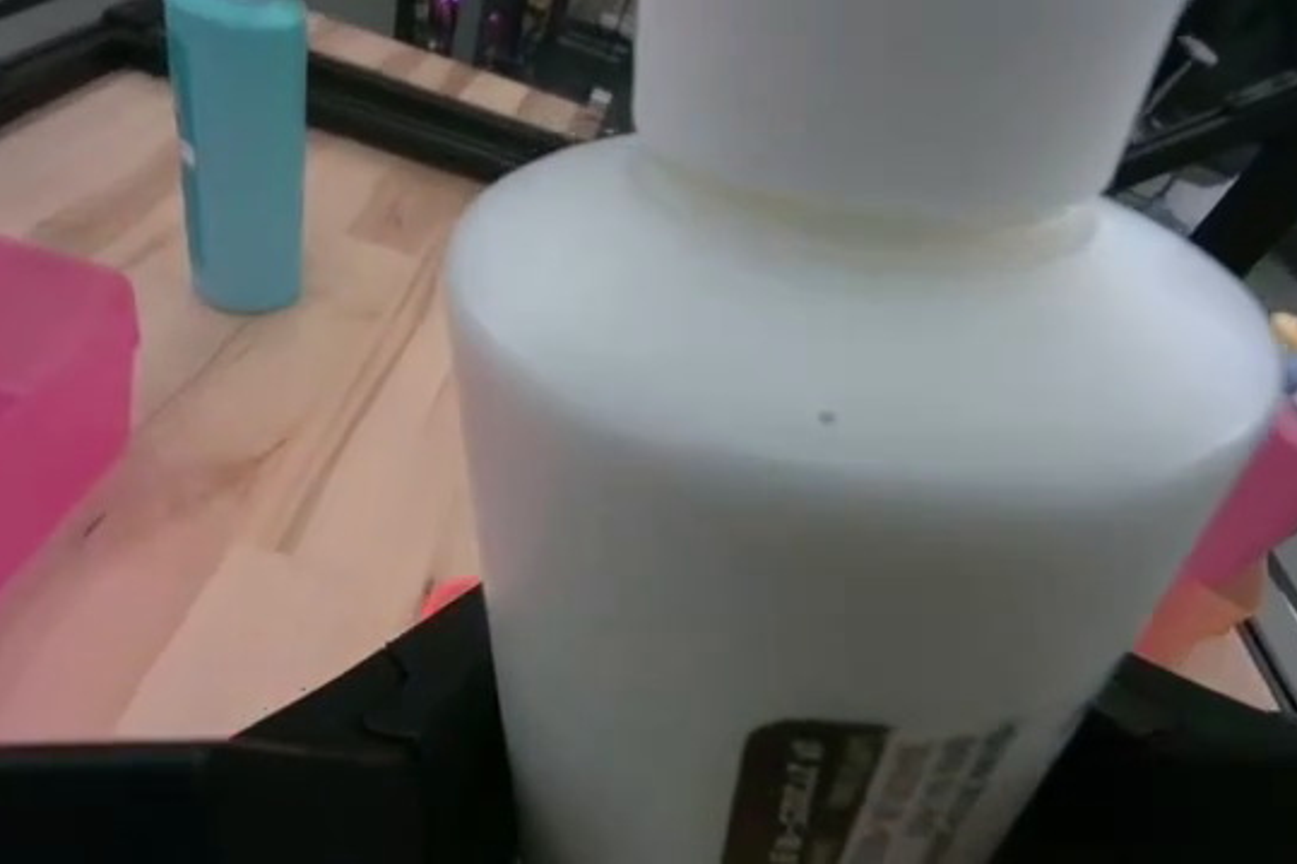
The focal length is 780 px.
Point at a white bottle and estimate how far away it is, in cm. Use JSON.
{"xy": [869, 386], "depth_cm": 4.0}
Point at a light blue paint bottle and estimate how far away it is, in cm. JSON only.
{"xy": [237, 42], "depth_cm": 29.1}
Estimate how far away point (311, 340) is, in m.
0.376
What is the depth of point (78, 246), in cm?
37.2
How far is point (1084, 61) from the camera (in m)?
0.038
